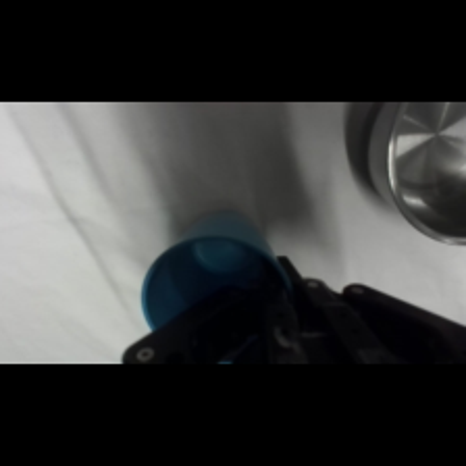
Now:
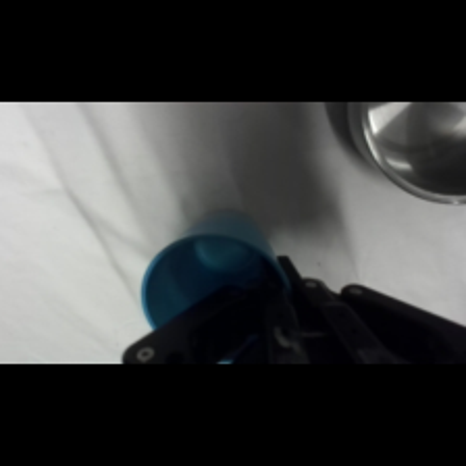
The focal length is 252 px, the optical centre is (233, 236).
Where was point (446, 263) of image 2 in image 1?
[445, 286]
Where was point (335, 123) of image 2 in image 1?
[354, 161]
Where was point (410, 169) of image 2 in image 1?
[420, 205]
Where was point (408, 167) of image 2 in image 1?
[418, 203]
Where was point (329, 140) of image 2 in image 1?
[348, 176]
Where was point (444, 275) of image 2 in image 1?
[442, 297]
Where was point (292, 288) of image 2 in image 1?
on the gripper
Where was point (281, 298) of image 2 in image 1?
on the gripper
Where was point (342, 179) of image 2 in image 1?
[357, 211]
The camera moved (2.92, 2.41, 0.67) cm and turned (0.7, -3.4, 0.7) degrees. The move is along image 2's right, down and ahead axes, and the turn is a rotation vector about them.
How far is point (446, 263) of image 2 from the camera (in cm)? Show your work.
In image 1: (445, 286)
Lens distortion: small
With the camera's turn undone = (445, 286) rotated by (-0.7, 3.4, -0.7) degrees = (473, 289)
Shift in x = 473 - 446 = 27 px
Pixels from centre = 473 - 233 = 240 px
Depth = (focal length * move right - pixels from centre * move ahead) / shift = (252 * 2.92 - 240 * 0.67) / 27 = (735.84 - 160.8) / 27 = 575.04 / 27 = 21.3 cm
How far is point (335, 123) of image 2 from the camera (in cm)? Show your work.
In image 1: (354, 161)
Lens distortion: small
With the camera's turn undone = (354, 161) rotated by (-0.7, 3.4, -0.7) degrees = (372, 160)
Shift in x = 372 - 335 = 37 px
Pixels from centre = 372 - 233 = 139 px
Depth = (focal length * move right - pixels from centre * move ahead) / shift = (252 * 2.92 - 139 * 0.67) / 37 = (735.84 - 93.13) / 37 = 642.71 / 37 = 17.4 cm
